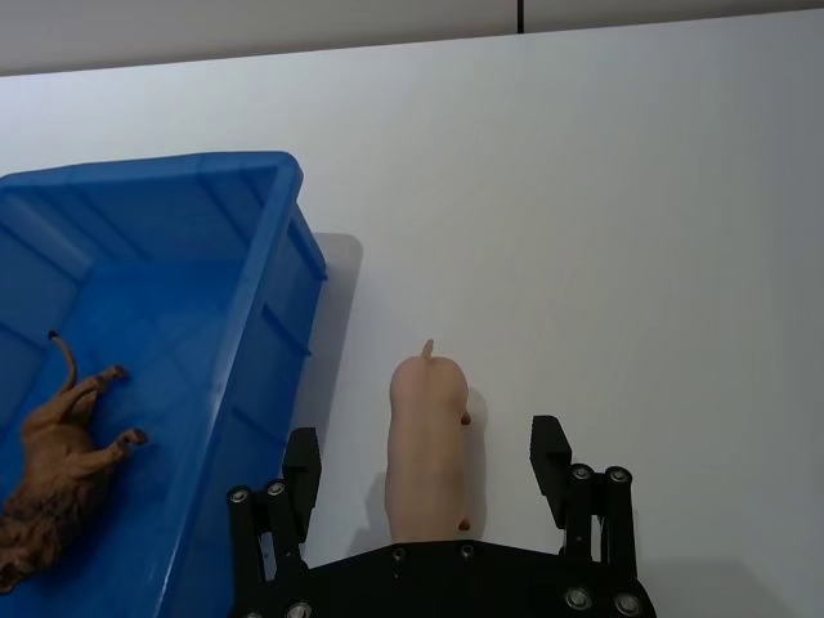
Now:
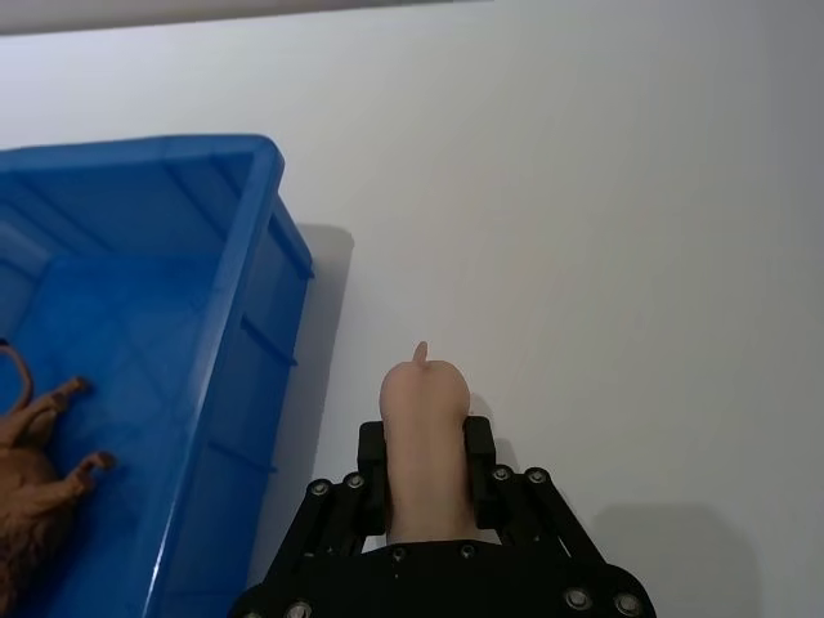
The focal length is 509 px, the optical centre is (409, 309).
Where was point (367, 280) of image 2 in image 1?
[375, 282]
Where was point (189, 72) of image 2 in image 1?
[219, 102]
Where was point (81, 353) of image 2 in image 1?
[118, 346]
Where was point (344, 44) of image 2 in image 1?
[358, 76]
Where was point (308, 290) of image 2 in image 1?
[321, 290]
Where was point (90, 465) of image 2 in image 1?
[126, 439]
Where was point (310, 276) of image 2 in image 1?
[324, 278]
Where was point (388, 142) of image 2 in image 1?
[395, 162]
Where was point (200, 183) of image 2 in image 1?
[229, 194]
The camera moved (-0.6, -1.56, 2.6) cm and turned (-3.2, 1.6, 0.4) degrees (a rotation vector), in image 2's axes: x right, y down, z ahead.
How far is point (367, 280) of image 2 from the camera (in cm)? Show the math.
In image 1: (375, 282)
Lens distortion: small
Without the rotation = (375, 282) rotated by (3.2, -1.6, -0.4) degrees = (360, 254)
Disparity in y = 254 - 280 = -26 px
Pixels from centre = 254 - 309 = -55 px
Depth = (focal length * move down - pixels from centre * move ahead) / disparity = (509 * (-1.56) - (-55) * 2.6) / (-26) = (-794.04 - (-143)) / (-26) = -651.04 / (-26) = 25.0 cm
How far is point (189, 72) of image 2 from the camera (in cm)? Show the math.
In image 1: (219, 102)
Lens distortion: small
Without the rotation = (219, 102) rotated by (3.2, -1.6, -0.4) degrees = (196, 67)
Disparity in x = 196 - 189 = 7 px, too small to triangulate
Depth by eye ≈ 35.5 cm
